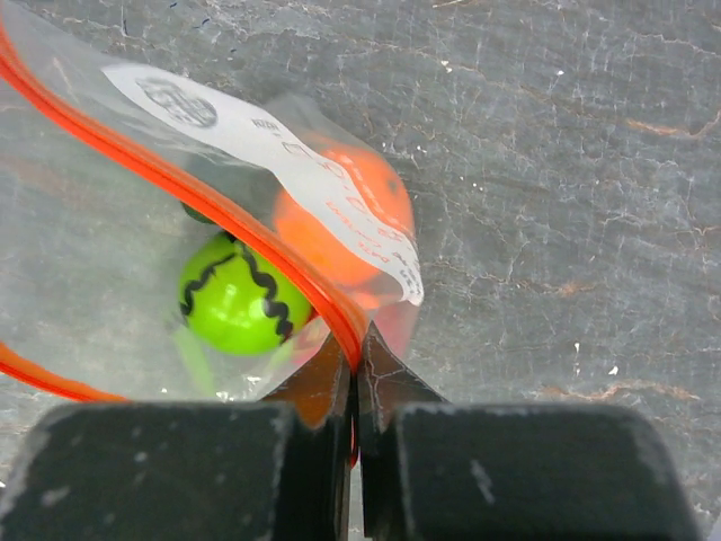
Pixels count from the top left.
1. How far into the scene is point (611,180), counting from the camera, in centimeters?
41.4 centimeters
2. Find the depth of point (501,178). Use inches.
15.8 inches
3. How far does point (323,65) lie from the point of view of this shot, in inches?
14.7 inches
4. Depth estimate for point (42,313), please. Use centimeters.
35.8 centimeters
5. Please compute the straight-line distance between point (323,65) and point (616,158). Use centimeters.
28.6 centimeters
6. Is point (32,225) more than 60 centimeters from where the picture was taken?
No
